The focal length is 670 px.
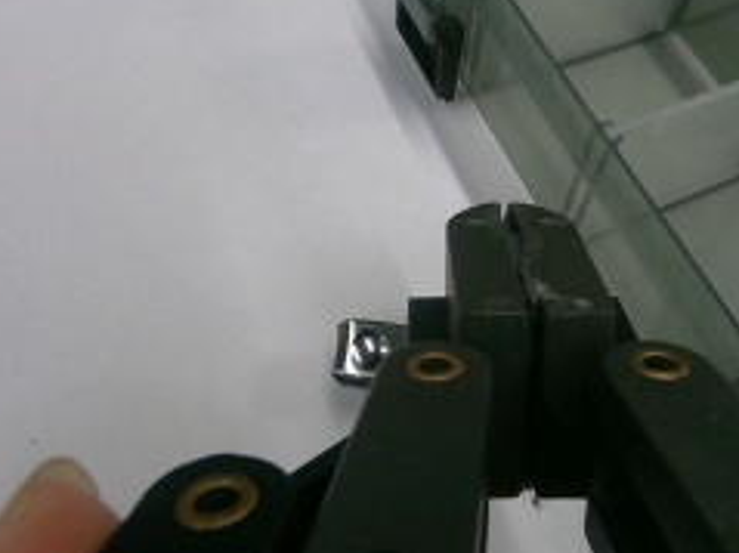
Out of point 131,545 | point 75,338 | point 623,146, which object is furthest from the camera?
point 75,338

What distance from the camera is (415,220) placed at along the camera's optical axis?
15.5cm

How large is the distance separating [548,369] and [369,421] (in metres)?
0.024

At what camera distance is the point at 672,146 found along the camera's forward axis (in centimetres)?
12.6

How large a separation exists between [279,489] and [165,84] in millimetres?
139

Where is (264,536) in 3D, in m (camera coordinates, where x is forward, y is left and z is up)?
(0.057, 0.008, -0.022)

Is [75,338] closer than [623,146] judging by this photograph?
No

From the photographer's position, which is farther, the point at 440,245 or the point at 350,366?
the point at 440,245

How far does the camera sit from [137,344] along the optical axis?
0.474ft

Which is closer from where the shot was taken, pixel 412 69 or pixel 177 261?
pixel 177 261

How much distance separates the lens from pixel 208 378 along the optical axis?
0.140 metres

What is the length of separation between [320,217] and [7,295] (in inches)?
2.64

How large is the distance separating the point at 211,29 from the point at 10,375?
3.88 inches

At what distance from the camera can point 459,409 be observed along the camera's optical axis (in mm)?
67

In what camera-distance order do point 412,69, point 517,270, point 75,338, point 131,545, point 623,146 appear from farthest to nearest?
point 412,69 > point 75,338 > point 623,146 > point 517,270 > point 131,545

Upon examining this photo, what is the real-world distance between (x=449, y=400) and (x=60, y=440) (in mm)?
97

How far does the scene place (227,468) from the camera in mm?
65

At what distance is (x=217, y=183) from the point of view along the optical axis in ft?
0.529

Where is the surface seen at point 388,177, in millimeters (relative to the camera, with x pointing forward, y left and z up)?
(160, -5, 23)

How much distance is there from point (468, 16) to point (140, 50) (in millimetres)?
89

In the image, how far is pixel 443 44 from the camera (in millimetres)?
148

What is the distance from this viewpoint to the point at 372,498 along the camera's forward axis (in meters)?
0.057

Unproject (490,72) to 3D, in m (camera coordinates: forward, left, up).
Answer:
(0.145, -0.027, 0.045)
